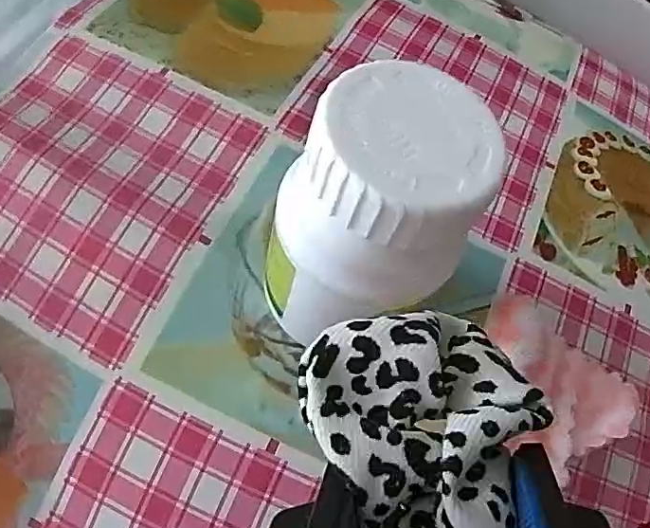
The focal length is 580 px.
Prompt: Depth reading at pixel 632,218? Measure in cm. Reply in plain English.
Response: Its depth is about 26.6 centimeters.

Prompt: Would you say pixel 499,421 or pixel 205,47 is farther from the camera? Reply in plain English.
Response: It would be pixel 205,47.

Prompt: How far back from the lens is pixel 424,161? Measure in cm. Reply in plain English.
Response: The depth is 13.1 centimeters.

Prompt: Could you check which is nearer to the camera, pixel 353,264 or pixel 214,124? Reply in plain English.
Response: pixel 353,264

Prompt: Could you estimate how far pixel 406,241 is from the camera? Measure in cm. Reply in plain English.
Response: Estimated at 13.5 centimeters.

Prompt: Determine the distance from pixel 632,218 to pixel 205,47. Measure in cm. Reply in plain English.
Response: It's about 22.8 centimeters.

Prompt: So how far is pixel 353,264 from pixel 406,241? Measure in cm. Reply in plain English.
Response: Estimated: 1.8 centimeters.

